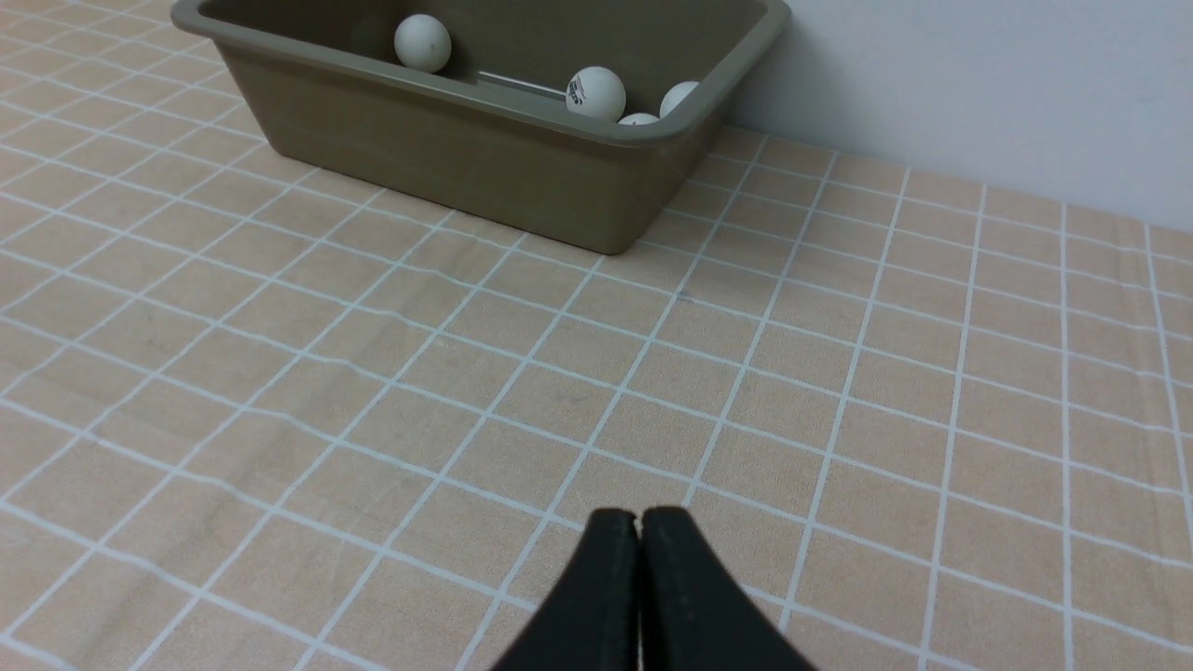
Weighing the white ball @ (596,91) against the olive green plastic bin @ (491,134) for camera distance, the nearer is the olive green plastic bin.
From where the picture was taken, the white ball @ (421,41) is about 60.0 centimeters away.
